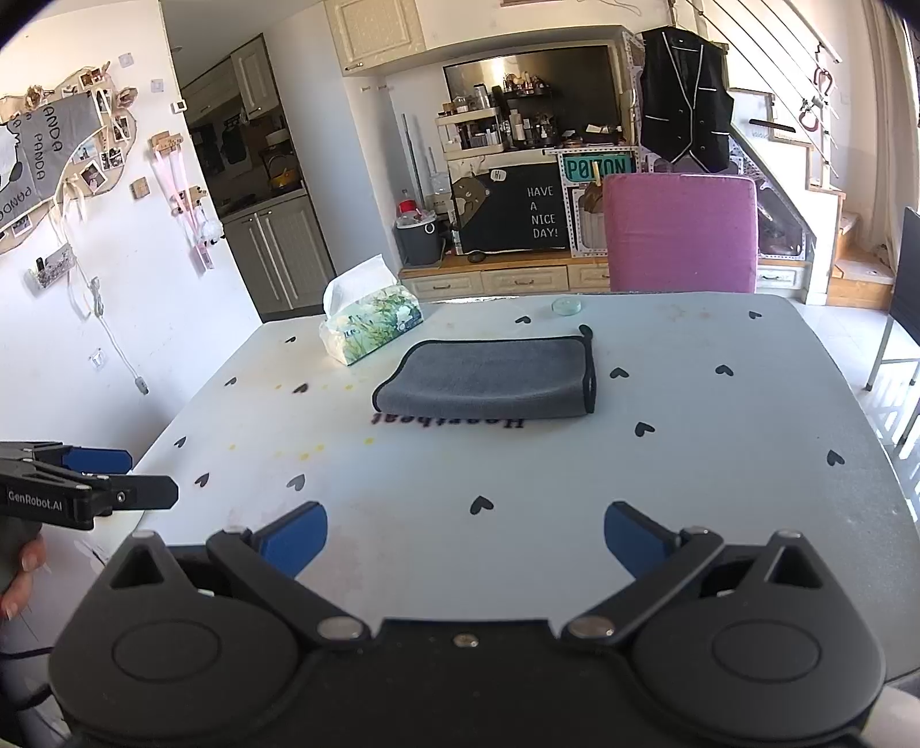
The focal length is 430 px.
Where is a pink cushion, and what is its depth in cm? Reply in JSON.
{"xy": [678, 232], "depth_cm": 166.9}
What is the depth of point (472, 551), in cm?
40.4
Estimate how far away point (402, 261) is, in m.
2.489
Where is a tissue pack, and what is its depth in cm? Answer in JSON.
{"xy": [365, 323], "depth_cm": 71.9}
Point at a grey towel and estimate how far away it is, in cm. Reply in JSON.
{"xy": [538, 377], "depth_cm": 57.8}
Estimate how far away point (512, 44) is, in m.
1.712
